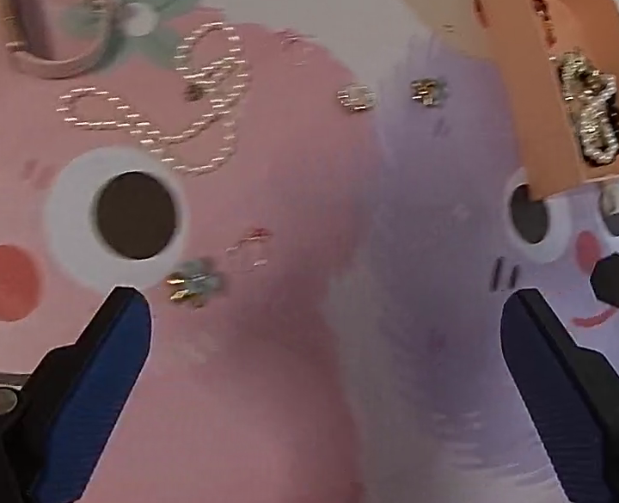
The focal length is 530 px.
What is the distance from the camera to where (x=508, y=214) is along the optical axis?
32.5cm

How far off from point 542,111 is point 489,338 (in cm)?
15.0

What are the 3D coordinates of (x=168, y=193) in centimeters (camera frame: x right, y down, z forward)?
(-6.7, -2.6, 24.4)

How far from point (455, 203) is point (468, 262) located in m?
0.04

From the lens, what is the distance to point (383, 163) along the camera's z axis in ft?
0.96

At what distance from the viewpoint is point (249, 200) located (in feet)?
0.85

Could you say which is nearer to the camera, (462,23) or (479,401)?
(479,401)

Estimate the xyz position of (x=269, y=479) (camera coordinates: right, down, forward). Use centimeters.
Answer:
(-2.0, 11.3, 24.4)

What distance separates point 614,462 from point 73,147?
0.781ft

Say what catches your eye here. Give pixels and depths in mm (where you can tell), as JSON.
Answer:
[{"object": "pearl strand", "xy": [219, 99]}, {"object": "faint pink ring", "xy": [250, 250]}, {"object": "wide metal band", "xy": [48, 22]}, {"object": "cartoon-print desk", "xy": [237, 435], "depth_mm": 242}]

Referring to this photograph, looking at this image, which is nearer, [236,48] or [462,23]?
[236,48]

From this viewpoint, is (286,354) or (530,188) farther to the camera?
(530,188)

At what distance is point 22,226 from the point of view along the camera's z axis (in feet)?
0.71

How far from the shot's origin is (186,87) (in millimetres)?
253

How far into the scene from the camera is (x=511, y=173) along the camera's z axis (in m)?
0.33

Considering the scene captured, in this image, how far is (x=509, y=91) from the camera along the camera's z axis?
33.9cm

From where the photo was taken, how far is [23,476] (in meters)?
0.07

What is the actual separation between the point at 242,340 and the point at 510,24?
10.67 inches
